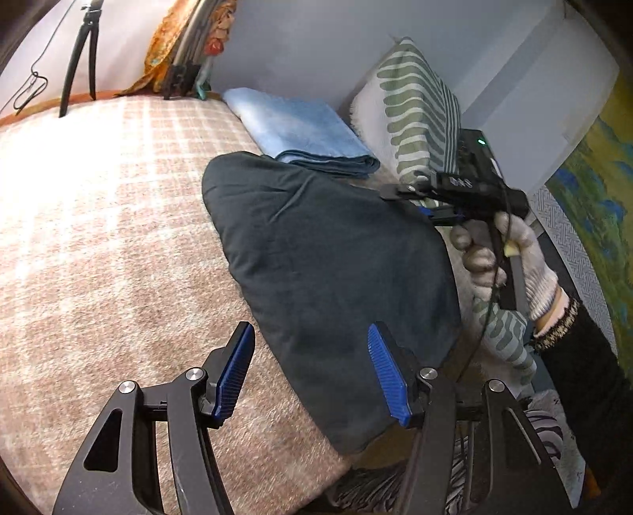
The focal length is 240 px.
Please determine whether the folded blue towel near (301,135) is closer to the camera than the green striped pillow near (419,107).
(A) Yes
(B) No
A
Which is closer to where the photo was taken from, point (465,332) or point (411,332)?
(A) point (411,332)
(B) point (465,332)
A
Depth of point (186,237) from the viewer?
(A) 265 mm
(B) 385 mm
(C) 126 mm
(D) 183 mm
D
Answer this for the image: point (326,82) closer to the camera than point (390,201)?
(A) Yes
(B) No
B
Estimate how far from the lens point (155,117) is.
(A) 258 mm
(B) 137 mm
A
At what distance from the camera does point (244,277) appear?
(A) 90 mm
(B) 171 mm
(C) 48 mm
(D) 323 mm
B
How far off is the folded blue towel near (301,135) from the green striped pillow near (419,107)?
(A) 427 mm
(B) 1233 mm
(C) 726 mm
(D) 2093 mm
A
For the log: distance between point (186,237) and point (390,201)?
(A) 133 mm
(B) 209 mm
B
